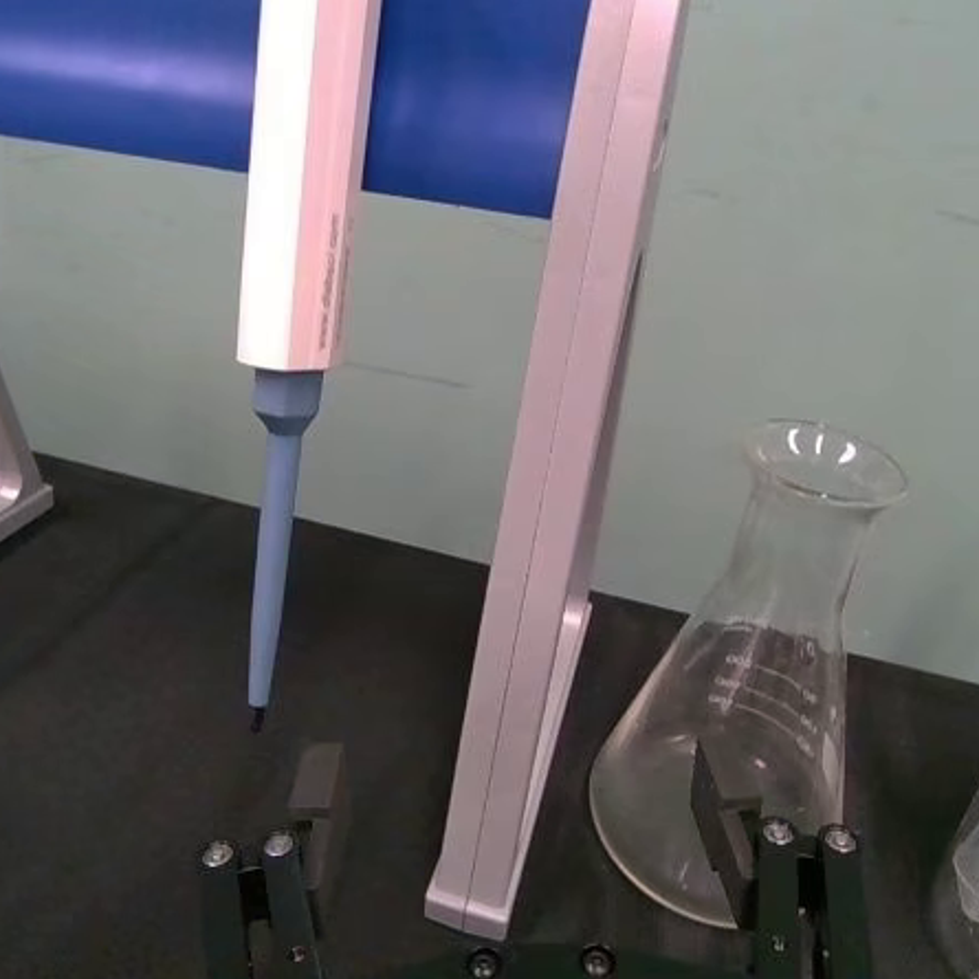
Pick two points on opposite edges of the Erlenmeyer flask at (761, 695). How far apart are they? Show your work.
True size ≈ 15.5 cm
Opposite edges: (664, 904), (877, 449)
Apparent size = √((877 − 664)² + (904 − 449)²) = 502 px
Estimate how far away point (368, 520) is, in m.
0.793
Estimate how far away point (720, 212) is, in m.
0.571
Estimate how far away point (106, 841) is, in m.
0.283
